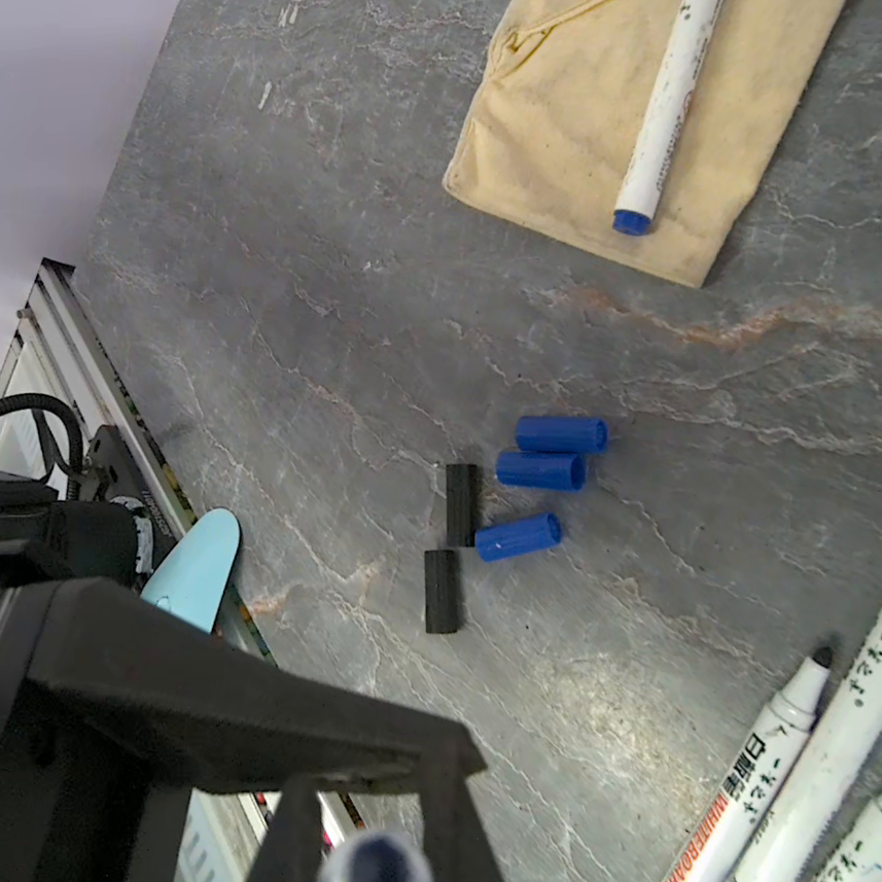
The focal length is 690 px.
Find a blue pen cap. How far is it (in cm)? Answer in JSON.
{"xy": [531, 534], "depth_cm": 27.6}
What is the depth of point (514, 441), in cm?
29.9
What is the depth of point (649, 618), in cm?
25.3
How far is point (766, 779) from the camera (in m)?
0.213
